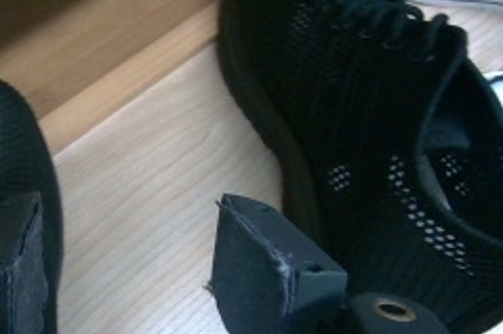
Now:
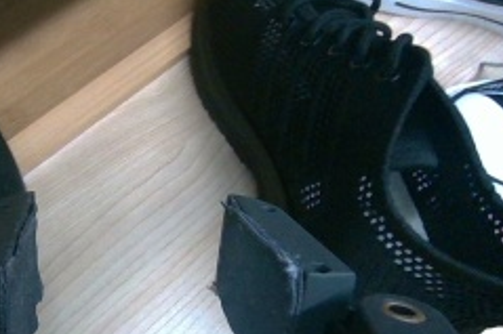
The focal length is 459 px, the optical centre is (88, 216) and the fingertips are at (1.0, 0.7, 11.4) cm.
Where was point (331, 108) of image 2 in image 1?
[363, 90]
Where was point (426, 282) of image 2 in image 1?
[456, 260]
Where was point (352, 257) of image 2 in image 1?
[380, 237]
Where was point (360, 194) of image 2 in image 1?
[392, 173]
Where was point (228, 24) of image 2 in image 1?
[257, 9]
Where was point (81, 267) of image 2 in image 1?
[107, 247]
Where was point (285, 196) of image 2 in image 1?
[311, 179]
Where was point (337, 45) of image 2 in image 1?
[370, 27]
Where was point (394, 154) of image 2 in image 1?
[427, 134]
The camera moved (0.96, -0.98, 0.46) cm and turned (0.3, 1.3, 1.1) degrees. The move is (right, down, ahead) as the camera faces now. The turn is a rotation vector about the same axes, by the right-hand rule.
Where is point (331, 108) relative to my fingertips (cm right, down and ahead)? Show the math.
Same point in image 1: (363, 90)
Lens distortion: small
Without the rotation = (363, 90) rotated by (-0.3, -1.3, -1.1) degrees = (346, 89)
Disparity in y = 89 − 108 = -19 px
Pixels from centre = 89 − 216 = -127 px
Depth = (focal length × move down − pixels from centre × move ahead) ÷ disparity = (459 × (-0.98) − (-127) × 0.46) ÷ (-19) = (-449.82 − (-58.42)) ÷ (-19) = -391.4 ÷ (-19) = 20.6 cm
Right of the camera = (x − centre x) × depth ÷ focal length = (331 − 88) × 20.6 ÷ 459 = 10.9 cm
Down from the camera = (y − centre y) × depth ÷ focal length = (108 − 216) × 20.6 ÷ 459 = -4.8 cm
Offset = (right, down, depth) − fingertips = (10.9, -4.8, 20.6) − (1.0, 0.7, 11.4) = (9.9, -5.5, 9.2) cm
Between the fingers? no
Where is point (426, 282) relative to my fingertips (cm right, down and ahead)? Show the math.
Same point in image 1: (456, 260)
Lens distortion: small
Without the rotation = (456, 260) rotated by (-0.3, -1.3, -1.1) degrees = (440, 255)
Disparity in y = 255 − 282 = -27 px
Pixels from centre = 255 − 216 = 39 px
Depth = (focal length × move down − pixels from centre × move ahead) ÷ disparity = (459 × (-0.98) − 39 × 0.46) ÷ (-27) = (-449.82 − 17.94) ÷ (-27) = -467.76 ÷ (-27) = 17.3 cm
Right of the camera ≈ 12.9 cm
Down from the camera ≈ 2.5 cm
Offset = (right, down, depth) − fingertips = (12.9, 2.5, 17.3) − (1.0, 0.7, 11.4) = (11.9, 1.8, 5.9) cm
Between the fingers? no
